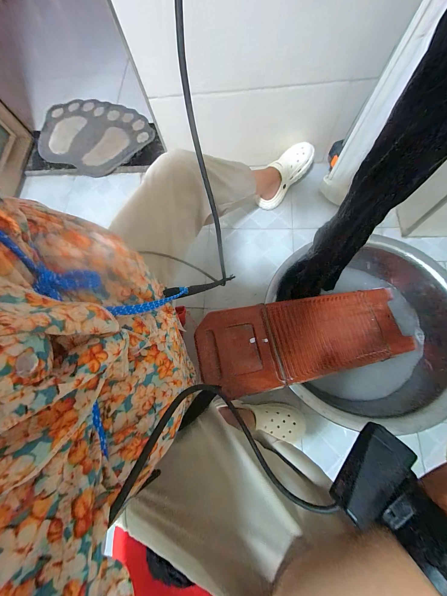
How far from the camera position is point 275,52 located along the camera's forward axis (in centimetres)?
57.8

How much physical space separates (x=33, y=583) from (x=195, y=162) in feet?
1.88

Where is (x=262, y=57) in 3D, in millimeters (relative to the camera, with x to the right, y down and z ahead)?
(102, -629, 589)

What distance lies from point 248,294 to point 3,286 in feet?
2.19

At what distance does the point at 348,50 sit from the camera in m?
0.58

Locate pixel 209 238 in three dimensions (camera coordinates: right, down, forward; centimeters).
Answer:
(-5.3, -22.4, 84.4)

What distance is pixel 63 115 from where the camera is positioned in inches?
40.90

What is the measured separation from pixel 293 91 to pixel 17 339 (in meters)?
0.92

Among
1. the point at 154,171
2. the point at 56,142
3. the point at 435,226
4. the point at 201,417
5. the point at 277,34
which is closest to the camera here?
the point at 201,417

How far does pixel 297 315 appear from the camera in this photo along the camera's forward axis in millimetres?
566

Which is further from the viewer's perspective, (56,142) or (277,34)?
(56,142)

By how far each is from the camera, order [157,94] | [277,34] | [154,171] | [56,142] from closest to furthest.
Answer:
[154,171], [277,34], [157,94], [56,142]

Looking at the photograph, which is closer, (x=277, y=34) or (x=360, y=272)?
(x=277, y=34)

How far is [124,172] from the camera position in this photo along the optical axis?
3.087ft

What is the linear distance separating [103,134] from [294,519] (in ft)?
4.48

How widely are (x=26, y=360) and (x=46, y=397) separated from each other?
0.066 ft

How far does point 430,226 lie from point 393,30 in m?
0.56

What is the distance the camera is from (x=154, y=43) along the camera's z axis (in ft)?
1.95

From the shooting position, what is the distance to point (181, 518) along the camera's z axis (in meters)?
0.24

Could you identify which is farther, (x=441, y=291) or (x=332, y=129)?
(x=332, y=129)

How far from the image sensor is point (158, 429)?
14.4 centimetres

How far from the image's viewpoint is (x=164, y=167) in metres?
0.48

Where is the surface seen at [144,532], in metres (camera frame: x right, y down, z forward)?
(-0.096, 0.285, 0.274)
